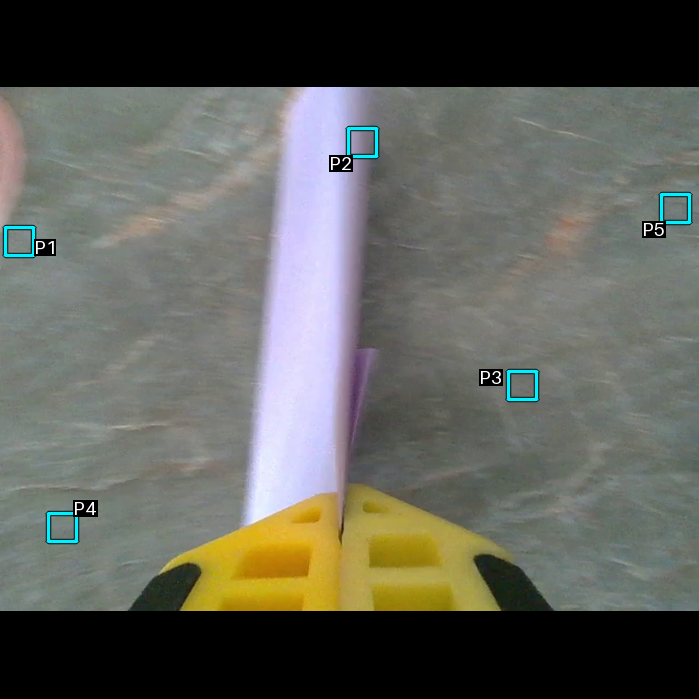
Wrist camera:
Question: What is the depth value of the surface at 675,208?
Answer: about 5.4 in

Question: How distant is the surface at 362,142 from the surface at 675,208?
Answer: about 4.3 in

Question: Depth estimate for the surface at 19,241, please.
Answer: about 7.6 in

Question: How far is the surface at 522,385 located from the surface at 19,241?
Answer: about 8.8 in

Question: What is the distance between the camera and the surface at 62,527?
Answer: about 7.0 in

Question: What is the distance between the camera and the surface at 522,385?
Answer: about 5.7 in

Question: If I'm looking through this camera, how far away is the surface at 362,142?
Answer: about 6.4 in

